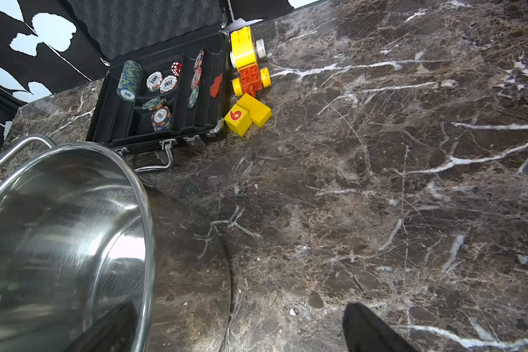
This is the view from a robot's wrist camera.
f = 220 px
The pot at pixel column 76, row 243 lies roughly 0.308 m from the fingertips.
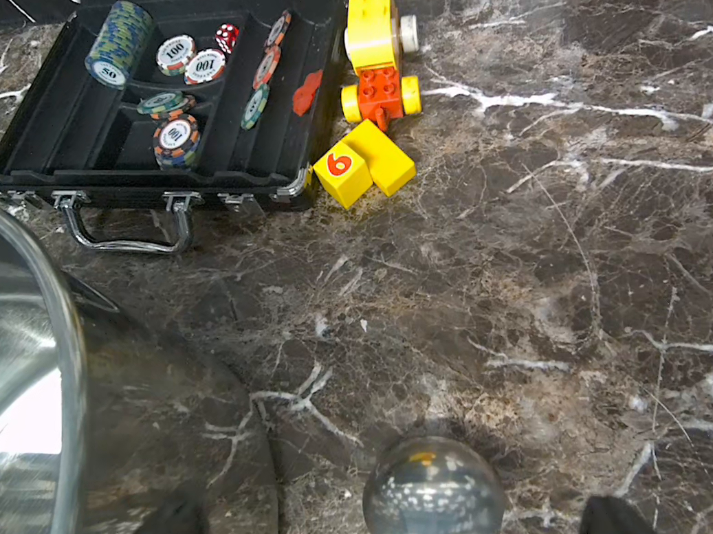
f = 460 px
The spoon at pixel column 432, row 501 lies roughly 0.148 m from the fingertips.
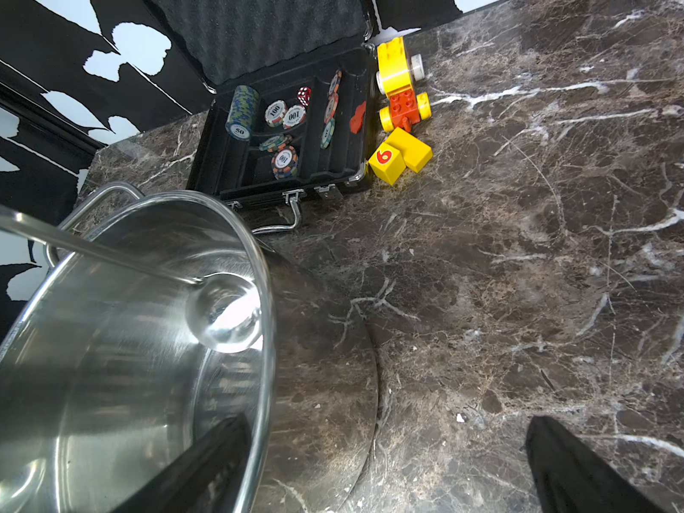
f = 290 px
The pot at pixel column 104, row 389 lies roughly 0.311 m from the fingertips.
